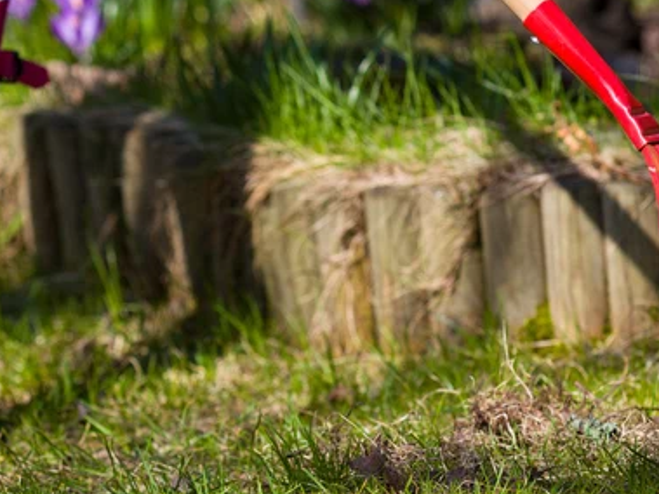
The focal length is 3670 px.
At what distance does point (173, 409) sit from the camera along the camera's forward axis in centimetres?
450

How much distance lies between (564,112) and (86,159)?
0.85m

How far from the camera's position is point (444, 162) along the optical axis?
4760 mm

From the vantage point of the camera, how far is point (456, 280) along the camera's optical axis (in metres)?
4.68

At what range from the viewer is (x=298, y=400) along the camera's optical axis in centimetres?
445

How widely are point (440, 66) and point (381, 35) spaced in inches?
4.6

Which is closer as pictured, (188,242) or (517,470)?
(517,470)

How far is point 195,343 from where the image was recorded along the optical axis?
5.00 m

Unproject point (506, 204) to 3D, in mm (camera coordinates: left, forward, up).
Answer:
(-223, 4607, 53)

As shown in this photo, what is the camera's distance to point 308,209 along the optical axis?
4.80 meters

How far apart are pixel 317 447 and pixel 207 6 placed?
2390 mm

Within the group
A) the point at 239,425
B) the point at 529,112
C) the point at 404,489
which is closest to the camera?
the point at 404,489

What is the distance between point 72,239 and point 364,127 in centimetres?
87

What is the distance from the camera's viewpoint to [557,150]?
4.79 metres

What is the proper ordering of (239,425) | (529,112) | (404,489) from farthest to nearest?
1. (529,112)
2. (239,425)
3. (404,489)

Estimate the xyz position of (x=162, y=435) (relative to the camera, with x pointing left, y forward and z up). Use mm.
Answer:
(195, 4278, -220)

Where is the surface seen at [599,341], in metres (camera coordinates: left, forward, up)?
(-0.34, 4.59, -0.12)

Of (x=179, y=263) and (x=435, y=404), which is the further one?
(x=179, y=263)

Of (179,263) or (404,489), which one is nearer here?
(404,489)

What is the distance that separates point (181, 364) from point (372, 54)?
0.57 metres

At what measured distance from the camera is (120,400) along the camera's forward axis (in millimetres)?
4592

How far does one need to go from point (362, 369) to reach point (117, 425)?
39 cm

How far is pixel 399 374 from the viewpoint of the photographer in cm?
444
